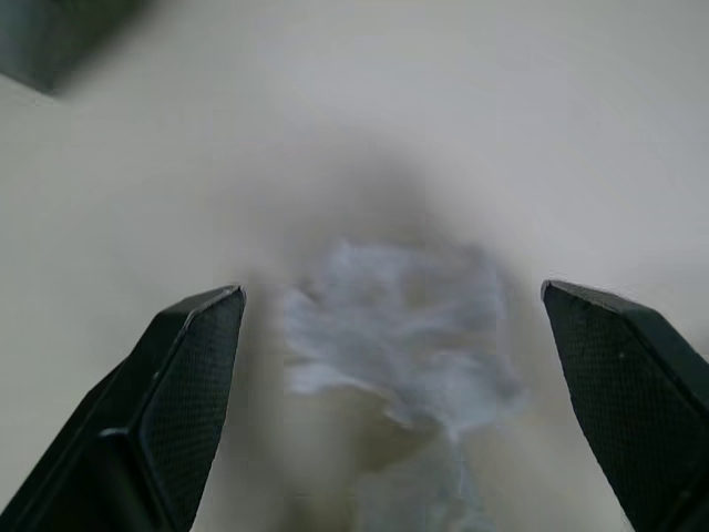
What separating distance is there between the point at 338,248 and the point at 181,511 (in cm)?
7.3

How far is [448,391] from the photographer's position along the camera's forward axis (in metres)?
0.102

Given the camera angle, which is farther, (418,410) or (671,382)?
(418,410)

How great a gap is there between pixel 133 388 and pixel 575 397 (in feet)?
0.263

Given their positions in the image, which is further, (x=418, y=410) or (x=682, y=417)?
(x=418, y=410)

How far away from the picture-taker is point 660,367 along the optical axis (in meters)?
0.063

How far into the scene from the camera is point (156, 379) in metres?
0.062

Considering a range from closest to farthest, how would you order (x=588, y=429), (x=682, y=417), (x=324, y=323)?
1. (x=682, y=417)
2. (x=588, y=429)
3. (x=324, y=323)

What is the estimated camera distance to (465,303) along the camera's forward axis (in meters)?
0.118

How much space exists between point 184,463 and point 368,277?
0.214 feet

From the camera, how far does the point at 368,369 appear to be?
0.347ft

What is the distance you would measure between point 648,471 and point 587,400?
0.69 inches

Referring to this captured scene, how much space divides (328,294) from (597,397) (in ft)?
0.209

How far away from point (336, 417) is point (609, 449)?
55 mm

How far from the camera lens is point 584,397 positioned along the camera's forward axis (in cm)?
8.3

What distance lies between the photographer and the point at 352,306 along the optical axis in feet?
0.370

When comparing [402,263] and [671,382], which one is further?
[402,263]

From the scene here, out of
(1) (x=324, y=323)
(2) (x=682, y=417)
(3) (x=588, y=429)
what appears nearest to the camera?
(2) (x=682, y=417)

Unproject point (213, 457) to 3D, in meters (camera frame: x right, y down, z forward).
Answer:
(-0.024, 0.034, 0.077)

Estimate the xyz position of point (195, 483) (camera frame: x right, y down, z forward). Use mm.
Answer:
(-25, 35, 69)

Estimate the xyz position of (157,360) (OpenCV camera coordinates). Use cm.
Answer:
(-2.8, 1.4, 6.4)

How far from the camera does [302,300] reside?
0.112 metres

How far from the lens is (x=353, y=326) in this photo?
4.35 inches
